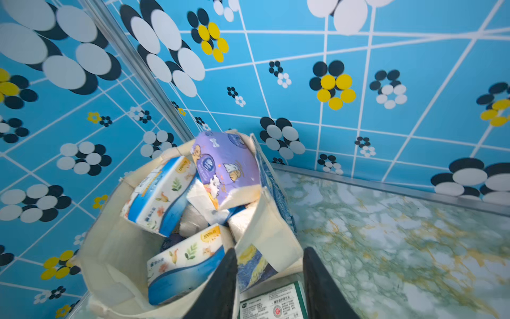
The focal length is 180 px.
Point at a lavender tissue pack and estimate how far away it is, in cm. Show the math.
Position in the image: (227, 168)
Endpoints: (214, 132), (240, 205)
Size in pixels = √((240 - 214)² + (205 - 132)²) = 77 px
Physical size ≈ 13.5 cm
Distance = focal length × physical size / size in pixels = 180 × 13.5 / 77 = 31.6 cm
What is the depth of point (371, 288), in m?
0.378
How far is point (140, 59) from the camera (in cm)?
60.1
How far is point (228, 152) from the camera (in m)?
0.321
